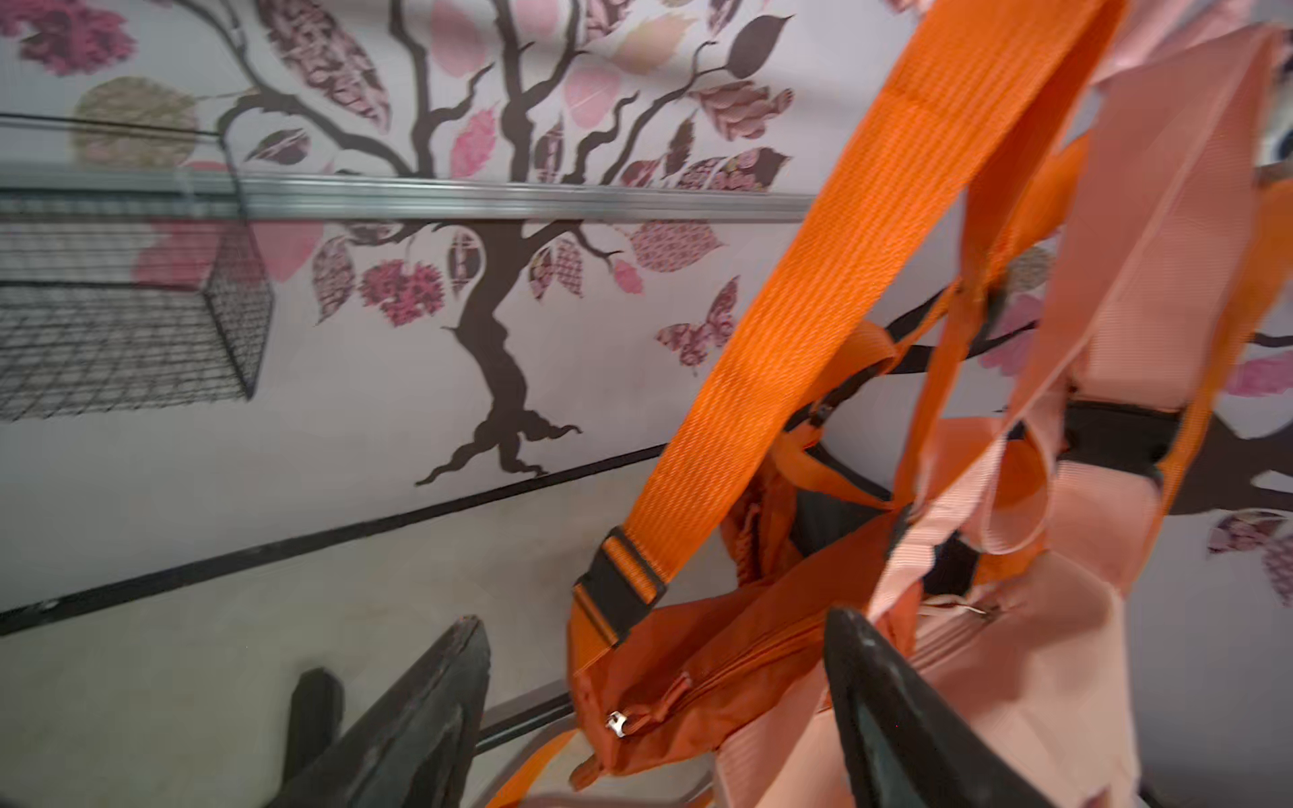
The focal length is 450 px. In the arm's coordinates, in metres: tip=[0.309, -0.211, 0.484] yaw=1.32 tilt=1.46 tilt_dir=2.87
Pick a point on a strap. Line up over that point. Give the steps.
Strap: at (963, 99)
Going straight down, the gripper lands: below the image
Offset right in the image ~ 0.079 m
Offset up in the image ~ 0.107 m
Image right, in the arm's axes = (cos(yaw), sin(yaw)) = (cos(1.32), sin(1.32)) = (0.248, 0.969)
Image up, in the arm's axes = (-sin(yaw), cos(yaw)) = (-0.969, 0.248)
Move = offset right * image right + offset up * image up = 0.079 * (0.248, 0.969) + 0.107 * (-0.969, 0.248) = (-0.084, 0.103) m
Target = tip + move = (0.309, -0.211) + (-0.084, 0.103) = (0.225, -0.108) m
Length of the move = sqrt((-0.084)**2 + 0.103**2) = 0.133 m
Lined up to begin with (within 0.02 m)? 0.133 >= 0.02, so no
